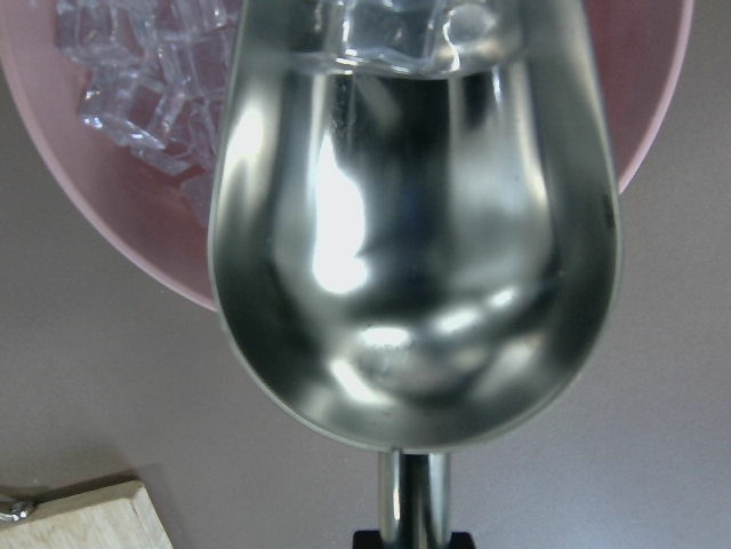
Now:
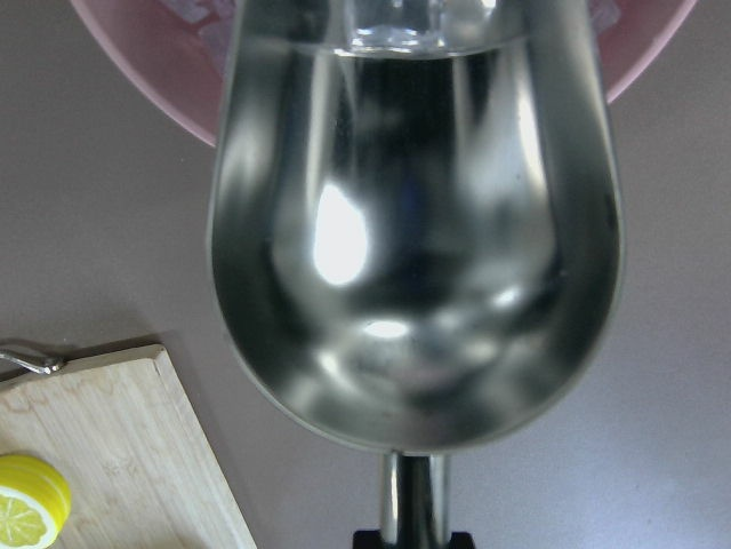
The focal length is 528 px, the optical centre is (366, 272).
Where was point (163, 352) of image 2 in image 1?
[142, 489]
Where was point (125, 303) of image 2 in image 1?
[100, 439]
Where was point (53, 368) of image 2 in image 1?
[21, 515]
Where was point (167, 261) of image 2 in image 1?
[146, 392]
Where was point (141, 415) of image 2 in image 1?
out of view
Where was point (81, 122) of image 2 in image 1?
[60, 261]
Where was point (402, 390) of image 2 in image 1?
moved
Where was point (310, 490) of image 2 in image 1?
out of view
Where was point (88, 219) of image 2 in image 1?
[64, 354]
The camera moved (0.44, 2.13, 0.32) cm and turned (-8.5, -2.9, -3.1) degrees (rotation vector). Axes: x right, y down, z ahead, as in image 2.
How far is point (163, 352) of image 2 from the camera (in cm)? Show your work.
Same point in image 1: (142, 489)
Lens distortion: small
Corrected for the turn = (142, 489) rotated by (8.5, 2.9, 3.1) degrees = (174, 388)
Shift in y = 388 − 352 = 36 px
Pixels from centre = 388 − 272 = 116 px
Depth = (focal length × move down − pixels from centre × move ahead) ÷ shift = (528 × 2.13 − 116 × 0.32) ÷ 36 = (1124.64 − 37.12) ÷ 36 = 1087.52 ÷ 36 = 30.2 cm
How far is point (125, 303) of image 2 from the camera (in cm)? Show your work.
Same point in image 1: (100, 439)
Lens distortion: small
Corrected for the turn = (100, 439) rotated by (8.5, 2.9, 3.1) degrees = (135, 340)
Shift in y = 340 − 303 = 37 px
Pixels from centre = 340 − 272 = 68 px
Depth = (focal length × move down − pixels from centre × move ahead) ÷ shift = (528 × 2.13 − 68 × 0.32) ÷ 37 = (1124.64 − 21.76) ÷ 37 = 1102.88 ÷ 37 = 29.8 cm
